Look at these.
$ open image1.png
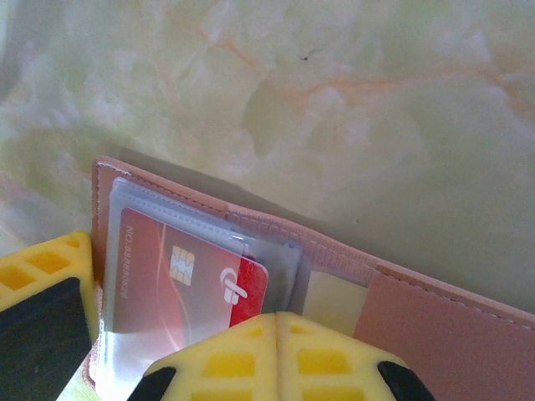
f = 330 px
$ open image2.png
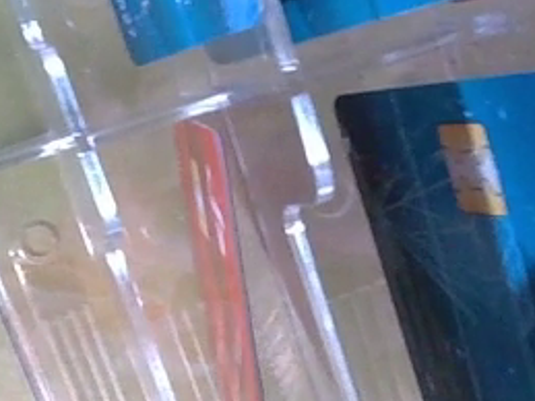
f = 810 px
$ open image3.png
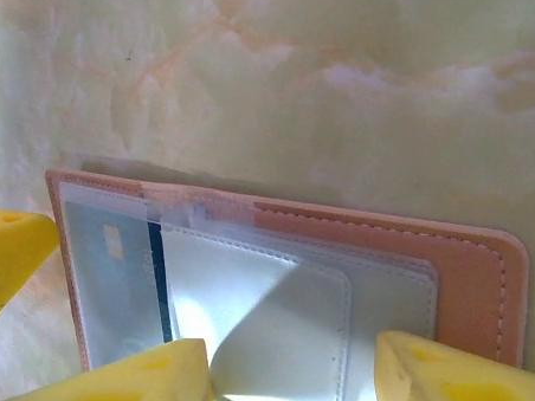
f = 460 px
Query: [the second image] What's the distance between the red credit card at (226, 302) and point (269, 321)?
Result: Around 1.0 centimetres
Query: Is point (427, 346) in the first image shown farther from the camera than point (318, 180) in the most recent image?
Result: No
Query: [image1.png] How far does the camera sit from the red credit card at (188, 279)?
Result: Around 10.1 centimetres
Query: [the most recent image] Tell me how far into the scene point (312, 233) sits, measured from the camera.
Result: Around 10.4 centimetres
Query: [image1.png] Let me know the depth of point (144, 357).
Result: Around 11.7 centimetres
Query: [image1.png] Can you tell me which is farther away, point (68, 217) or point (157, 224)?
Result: Point (68, 217)
